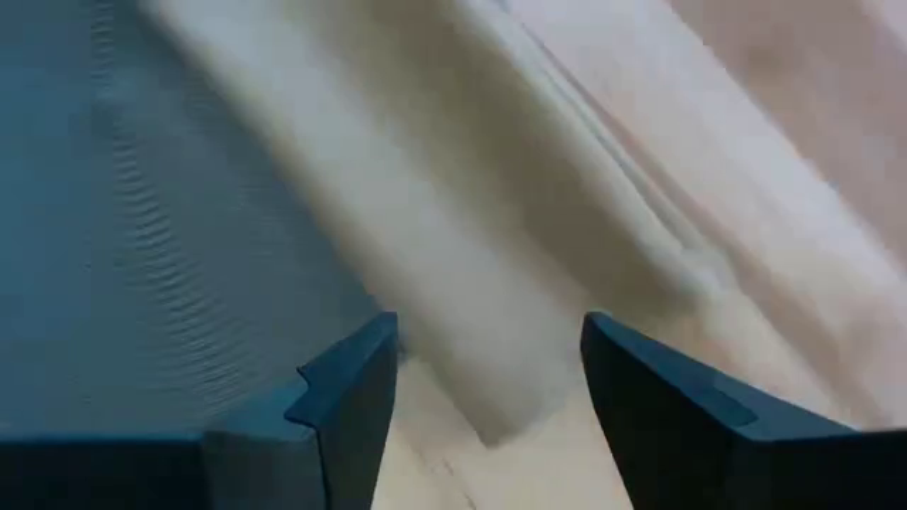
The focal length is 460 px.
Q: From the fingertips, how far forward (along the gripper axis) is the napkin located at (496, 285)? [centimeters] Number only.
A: 7.8
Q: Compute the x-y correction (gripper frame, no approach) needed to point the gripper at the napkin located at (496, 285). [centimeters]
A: right by 0.7 / down by 2.2
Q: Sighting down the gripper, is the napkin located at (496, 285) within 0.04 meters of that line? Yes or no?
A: Yes
